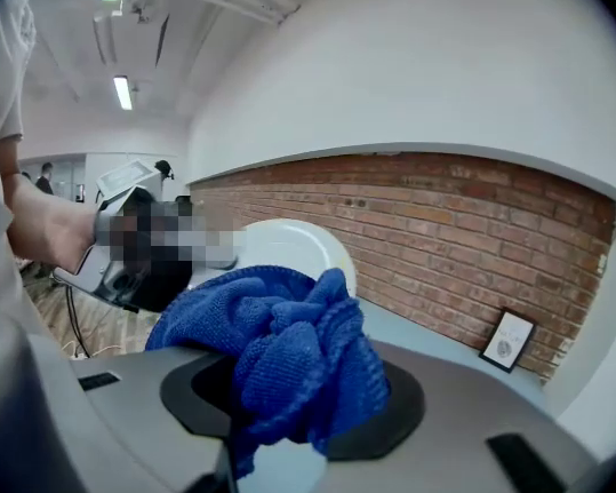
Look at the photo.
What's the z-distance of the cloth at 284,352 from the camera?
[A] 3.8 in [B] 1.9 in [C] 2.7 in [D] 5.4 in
C
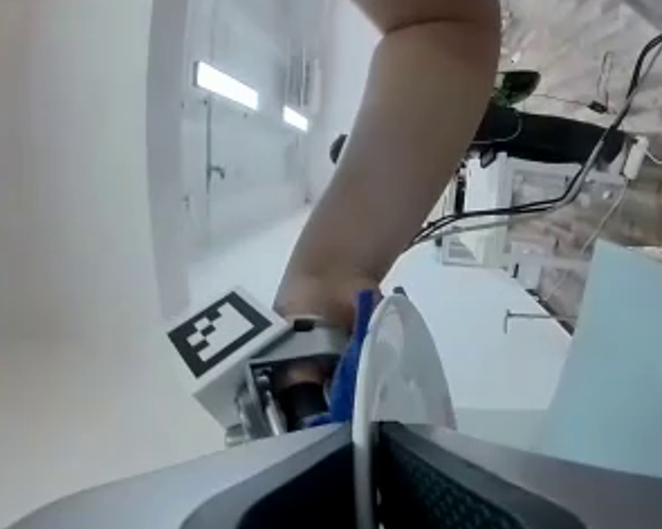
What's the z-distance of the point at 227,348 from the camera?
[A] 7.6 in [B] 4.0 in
A
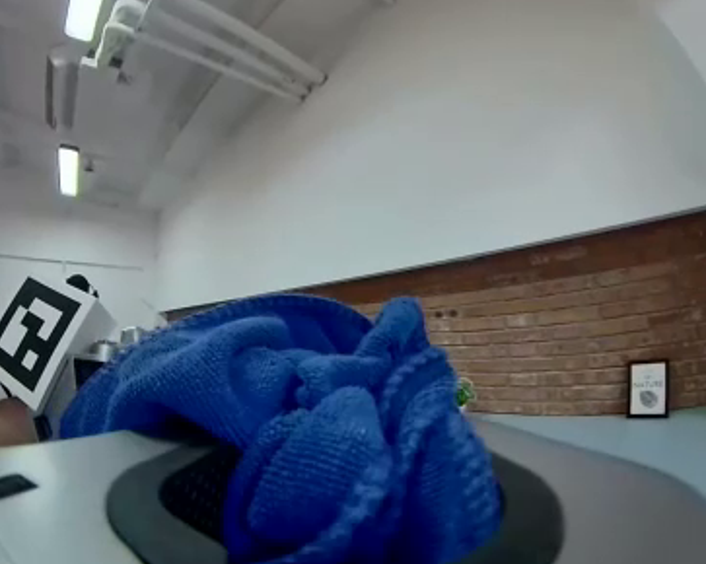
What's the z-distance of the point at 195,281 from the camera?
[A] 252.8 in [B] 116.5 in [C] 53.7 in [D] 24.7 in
B
